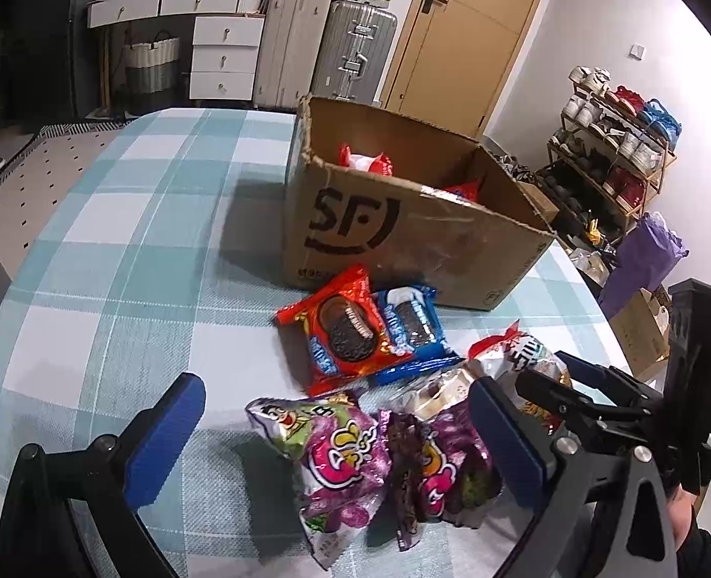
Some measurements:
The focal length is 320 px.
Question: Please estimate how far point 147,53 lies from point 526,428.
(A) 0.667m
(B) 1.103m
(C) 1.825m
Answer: C

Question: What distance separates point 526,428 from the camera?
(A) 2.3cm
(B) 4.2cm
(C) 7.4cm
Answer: C

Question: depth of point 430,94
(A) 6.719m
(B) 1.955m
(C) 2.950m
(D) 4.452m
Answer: B

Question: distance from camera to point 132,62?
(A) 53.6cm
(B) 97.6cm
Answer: B

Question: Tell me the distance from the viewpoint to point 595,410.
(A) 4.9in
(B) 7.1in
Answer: A

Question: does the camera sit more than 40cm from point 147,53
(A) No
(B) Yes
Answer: B

